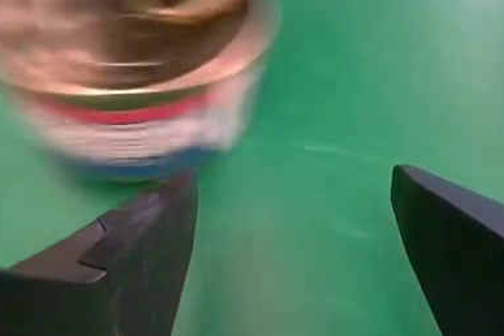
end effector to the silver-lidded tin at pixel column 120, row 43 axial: 0.033 m
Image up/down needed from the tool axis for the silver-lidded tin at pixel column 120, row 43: Up
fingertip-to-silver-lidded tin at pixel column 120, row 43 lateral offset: Left: 0.055 m
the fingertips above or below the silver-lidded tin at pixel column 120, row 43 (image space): Below
